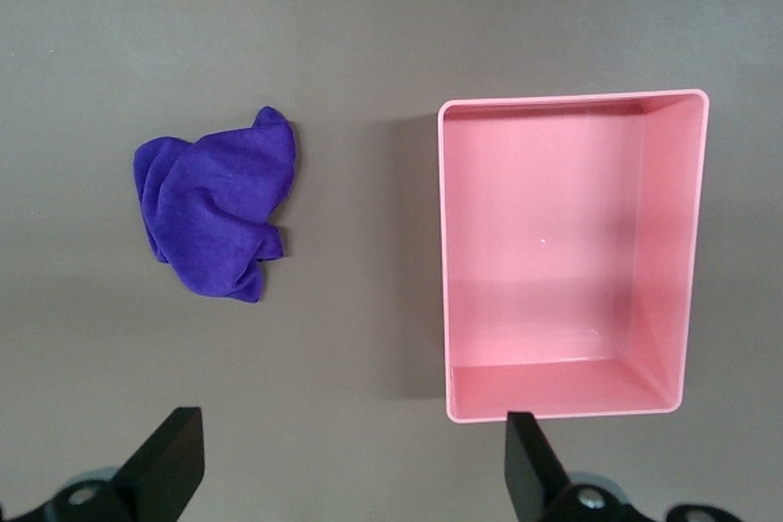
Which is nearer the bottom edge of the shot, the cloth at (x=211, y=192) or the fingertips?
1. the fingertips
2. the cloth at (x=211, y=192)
1. the fingertips

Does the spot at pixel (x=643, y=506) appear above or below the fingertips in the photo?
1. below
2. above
1. below

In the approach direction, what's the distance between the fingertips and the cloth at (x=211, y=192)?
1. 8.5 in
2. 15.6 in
2. 15.6 in

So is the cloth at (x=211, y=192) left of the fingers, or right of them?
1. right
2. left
2. left

